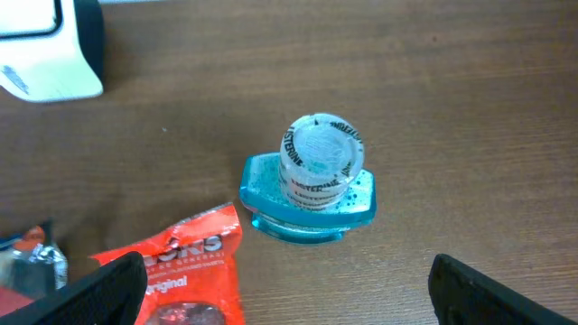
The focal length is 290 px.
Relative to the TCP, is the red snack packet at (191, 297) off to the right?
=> No.
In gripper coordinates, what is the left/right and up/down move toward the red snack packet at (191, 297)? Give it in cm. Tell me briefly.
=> It's 6.9 cm left and 10.7 cm down.
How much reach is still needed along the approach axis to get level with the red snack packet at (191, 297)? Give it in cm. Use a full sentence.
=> The red snack packet at (191, 297) lies ahead of the gripper tips, along the gripper axis, by 8.0 cm.
